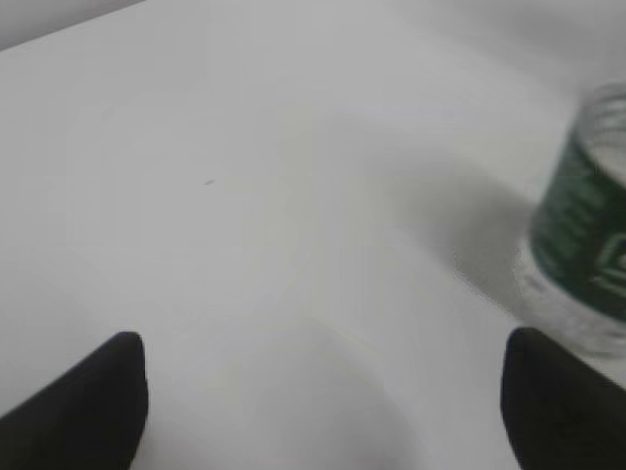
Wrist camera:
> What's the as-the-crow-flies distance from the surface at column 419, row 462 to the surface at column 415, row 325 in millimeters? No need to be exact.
49
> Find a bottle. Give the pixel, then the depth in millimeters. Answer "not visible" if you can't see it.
column 607, row 223, 151 mm
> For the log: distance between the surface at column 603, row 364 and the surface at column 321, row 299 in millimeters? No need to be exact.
102
